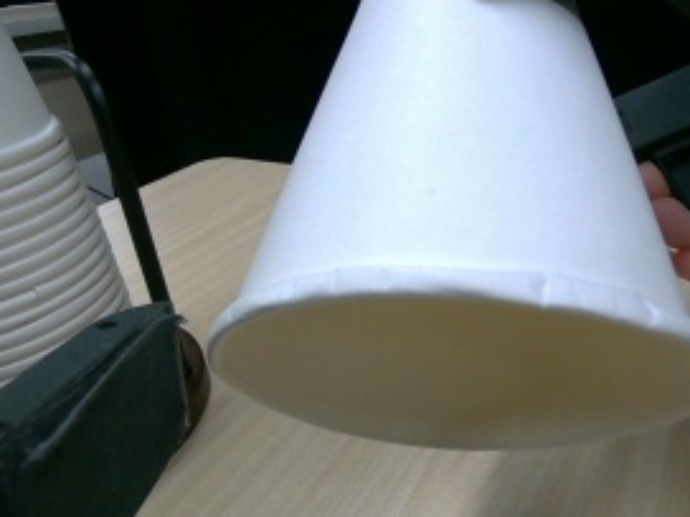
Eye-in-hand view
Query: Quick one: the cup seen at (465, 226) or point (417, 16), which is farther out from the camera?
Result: point (417, 16)
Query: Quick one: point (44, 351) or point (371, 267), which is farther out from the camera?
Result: point (44, 351)
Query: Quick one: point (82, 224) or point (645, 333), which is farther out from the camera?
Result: point (82, 224)
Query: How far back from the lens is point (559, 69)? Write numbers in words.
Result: nine centimetres
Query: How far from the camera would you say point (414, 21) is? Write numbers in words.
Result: ten centimetres
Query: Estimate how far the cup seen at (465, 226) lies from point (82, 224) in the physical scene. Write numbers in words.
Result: fifteen centimetres
